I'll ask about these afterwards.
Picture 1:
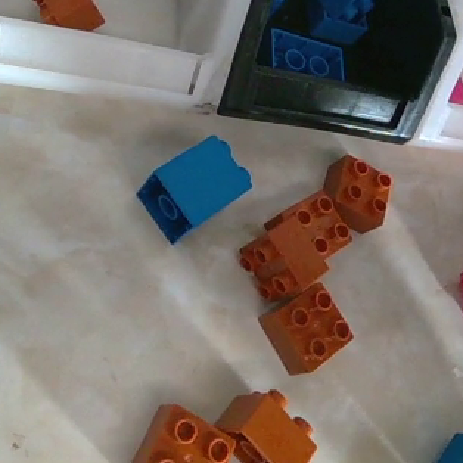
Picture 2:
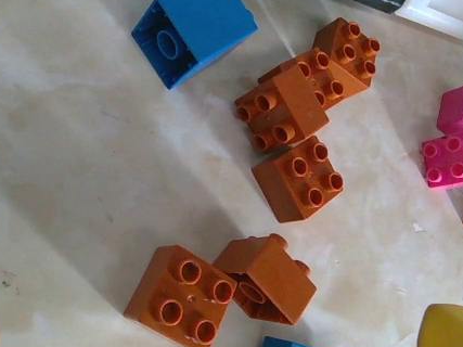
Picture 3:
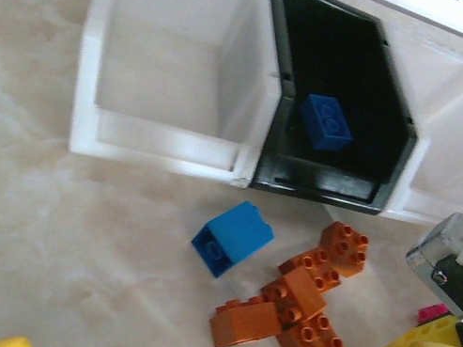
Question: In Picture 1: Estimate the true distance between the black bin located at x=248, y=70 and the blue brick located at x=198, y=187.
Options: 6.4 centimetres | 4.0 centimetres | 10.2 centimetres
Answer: 6.4 centimetres

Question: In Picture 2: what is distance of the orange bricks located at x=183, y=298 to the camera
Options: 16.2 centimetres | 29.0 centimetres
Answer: 16.2 centimetres

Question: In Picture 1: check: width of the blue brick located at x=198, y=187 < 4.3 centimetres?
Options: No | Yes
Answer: Yes

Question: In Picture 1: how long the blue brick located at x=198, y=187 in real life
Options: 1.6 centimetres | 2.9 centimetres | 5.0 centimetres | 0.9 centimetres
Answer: 5.0 centimetres

